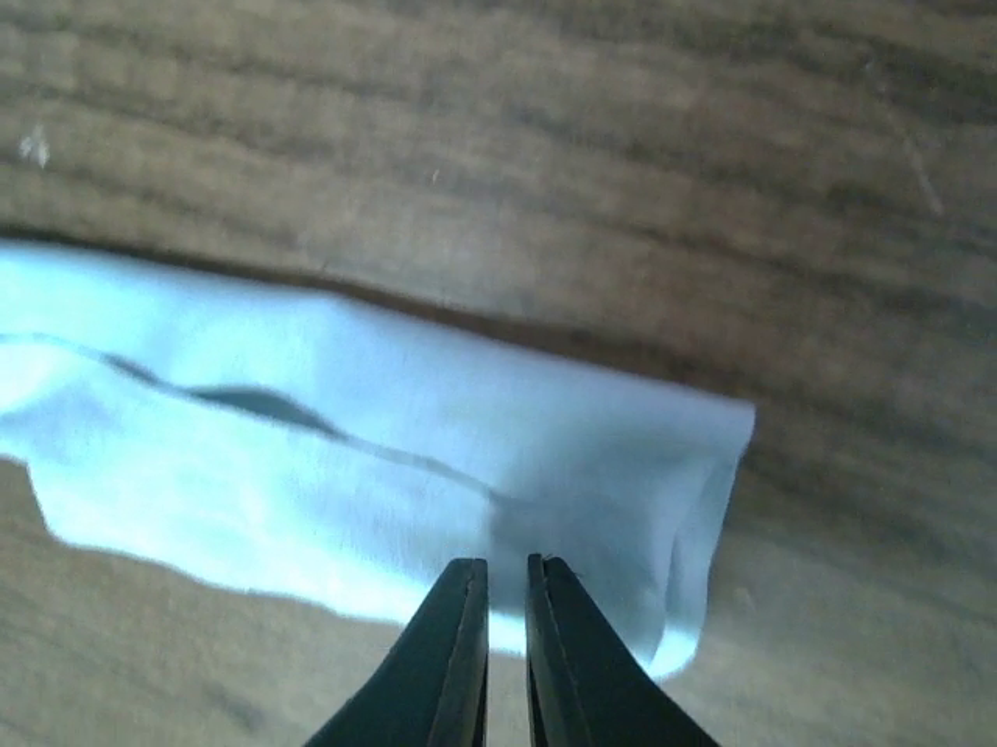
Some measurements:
- Exercise: find the lateral displacement from the fingertips to the cloth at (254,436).
- 0.042 meters left
- Tell me how much farther the gripper must advance to line up with the cloth.
- roughly 0.014 meters
- camera view, up or down, to get the fingers pointed at the cloth
- up
